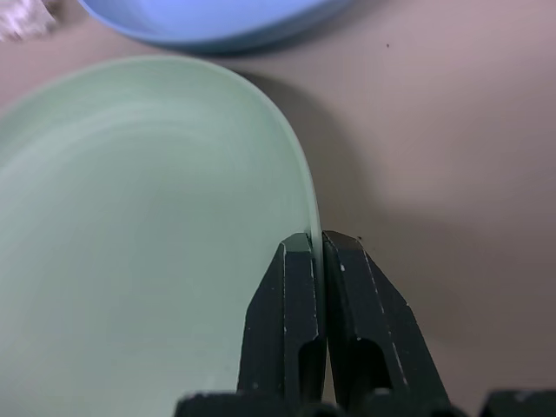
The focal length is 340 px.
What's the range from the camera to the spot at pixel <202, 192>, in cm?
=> From where the picture was taken, the spot at pixel <202, 192> is about 13.1 cm away.
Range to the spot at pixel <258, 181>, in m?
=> The depth of the spot at pixel <258, 181> is 0.118 m.
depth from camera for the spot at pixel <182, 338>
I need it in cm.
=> From the viewpoint of this photo, the spot at pixel <182, 338> is 11.3 cm away.
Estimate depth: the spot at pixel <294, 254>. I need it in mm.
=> The z-distance from the camera to the spot at pixel <294, 254> is 81 mm.
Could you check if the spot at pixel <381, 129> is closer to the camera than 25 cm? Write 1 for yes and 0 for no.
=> 1
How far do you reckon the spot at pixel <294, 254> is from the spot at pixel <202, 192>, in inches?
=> The real-world distance between the spot at pixel <294, 254> and the spot at pixel <202, 192> is approximately 2.4 in.
